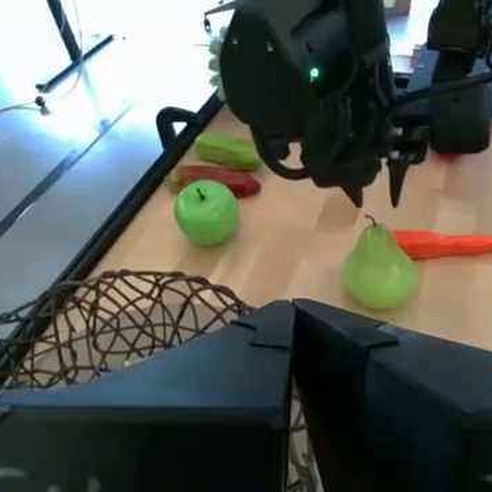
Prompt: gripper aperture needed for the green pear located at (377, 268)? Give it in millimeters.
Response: 81

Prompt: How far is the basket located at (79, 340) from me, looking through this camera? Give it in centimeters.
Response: 47.0

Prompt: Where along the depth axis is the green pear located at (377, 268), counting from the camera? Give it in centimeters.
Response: 47.0

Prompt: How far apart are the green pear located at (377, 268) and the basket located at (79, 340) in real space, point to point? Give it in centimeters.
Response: 32.6

